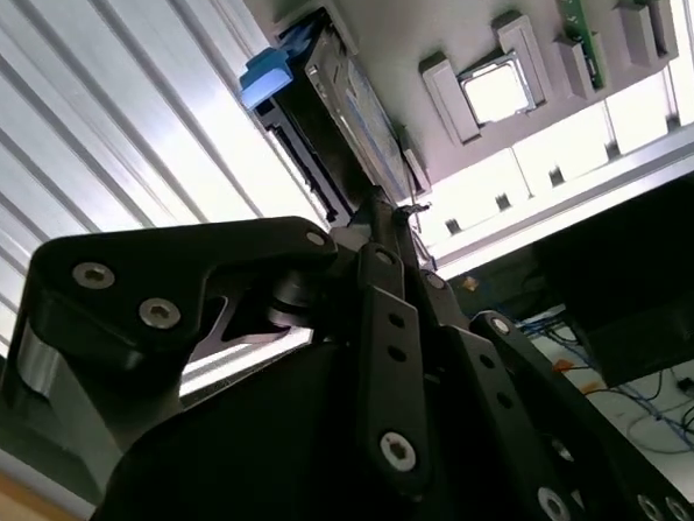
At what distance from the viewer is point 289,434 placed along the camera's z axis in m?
0.07

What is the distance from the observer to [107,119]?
0.987ft

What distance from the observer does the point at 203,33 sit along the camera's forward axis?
0.896 ft

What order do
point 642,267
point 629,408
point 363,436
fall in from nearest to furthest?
point 363,436
point 642,267
point 629,408

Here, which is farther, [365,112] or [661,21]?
[661,21]

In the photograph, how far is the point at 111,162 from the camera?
317 millimetres

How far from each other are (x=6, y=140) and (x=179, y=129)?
0.12 m

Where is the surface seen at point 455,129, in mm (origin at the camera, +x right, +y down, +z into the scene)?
(68, -82, 288)

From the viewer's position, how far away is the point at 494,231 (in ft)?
1.13

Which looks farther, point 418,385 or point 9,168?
point 9,168

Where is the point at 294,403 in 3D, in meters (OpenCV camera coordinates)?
(-0.008, 0.023, 0.073)

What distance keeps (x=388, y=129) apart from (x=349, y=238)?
0.15m

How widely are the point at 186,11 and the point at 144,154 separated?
98 millimetres

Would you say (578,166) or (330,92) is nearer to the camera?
(330,92)

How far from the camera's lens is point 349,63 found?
0.777 ft

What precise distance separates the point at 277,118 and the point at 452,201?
208 millimetres

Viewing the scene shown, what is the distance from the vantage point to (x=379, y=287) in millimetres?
106

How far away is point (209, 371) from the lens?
0.43m

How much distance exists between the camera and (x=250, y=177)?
32.3 cm

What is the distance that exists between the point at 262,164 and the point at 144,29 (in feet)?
0.35

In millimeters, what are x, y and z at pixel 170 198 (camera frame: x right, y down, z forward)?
(-128, -45, 332)

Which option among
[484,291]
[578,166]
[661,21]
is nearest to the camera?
[661,21]

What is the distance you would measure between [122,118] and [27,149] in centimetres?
7.5
